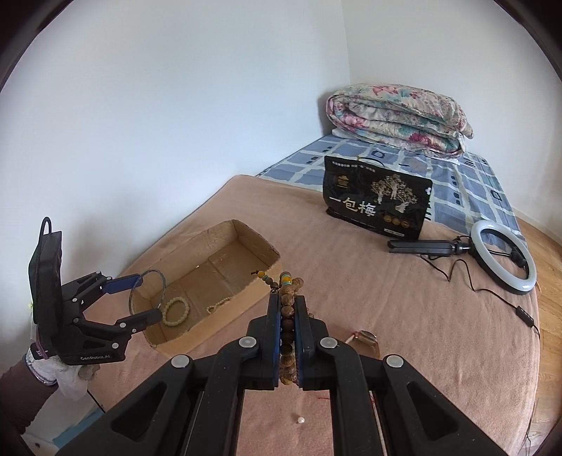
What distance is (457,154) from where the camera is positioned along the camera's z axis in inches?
27.96

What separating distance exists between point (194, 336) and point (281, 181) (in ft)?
1.825

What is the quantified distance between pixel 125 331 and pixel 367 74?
166.7cm

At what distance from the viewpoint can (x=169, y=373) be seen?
57mm

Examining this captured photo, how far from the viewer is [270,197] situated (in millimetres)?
598

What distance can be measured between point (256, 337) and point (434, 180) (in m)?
0.849

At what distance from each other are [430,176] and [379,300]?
25.00 inches

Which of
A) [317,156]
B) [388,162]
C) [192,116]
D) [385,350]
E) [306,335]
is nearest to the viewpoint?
[306,335]

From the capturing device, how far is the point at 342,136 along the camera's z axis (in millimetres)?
1008

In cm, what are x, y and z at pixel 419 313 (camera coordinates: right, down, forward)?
(23.0, 11.8, 29.9)

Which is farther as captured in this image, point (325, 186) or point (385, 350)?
point (325, 186)

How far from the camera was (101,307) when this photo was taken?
370 mm

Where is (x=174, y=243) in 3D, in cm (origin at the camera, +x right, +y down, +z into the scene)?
(-27.7, -0.1, 50.5)

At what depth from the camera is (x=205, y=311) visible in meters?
0.349

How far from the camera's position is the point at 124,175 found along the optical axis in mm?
398

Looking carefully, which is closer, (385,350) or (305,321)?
(305,321)

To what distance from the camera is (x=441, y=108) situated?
1.984 ft
